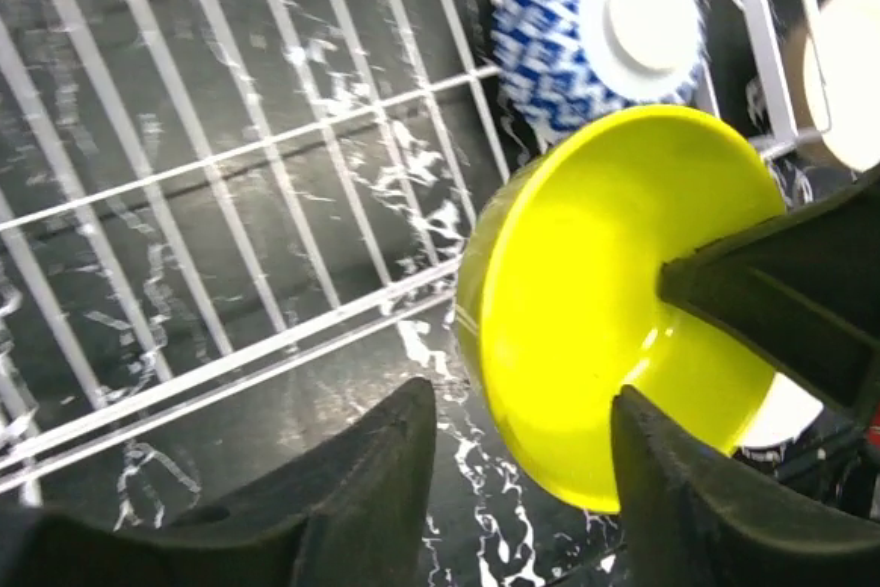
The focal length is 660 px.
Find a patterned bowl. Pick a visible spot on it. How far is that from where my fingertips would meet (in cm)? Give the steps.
Where the fingertips would meet: at (520, 396), depth ≈ 14.9 cm
Patterned bowl: at (598, 17), depth ≈ 30.0 cm
Forward = object depth - fingertip depth = 30.0 - 14.9 = 15.1 cm
Right of the fingertips ≈ 3.3 cm
Down from the fingertips ≈ -15.6 cm
Distance = √(forward² + right² + down²) = √(15.1² + 3.3² + (-15.6)²) = 22.0 cm
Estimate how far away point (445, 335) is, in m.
0.381
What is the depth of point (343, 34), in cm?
34.4
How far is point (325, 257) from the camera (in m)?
0.349
